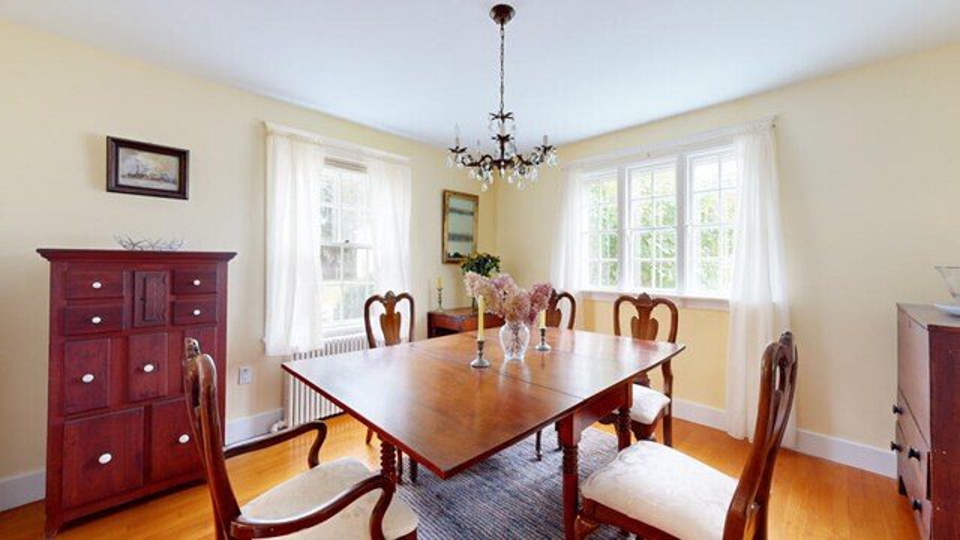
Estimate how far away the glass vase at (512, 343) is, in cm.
190.0
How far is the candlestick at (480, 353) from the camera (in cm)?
180.9
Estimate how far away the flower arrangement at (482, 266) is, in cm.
388.1
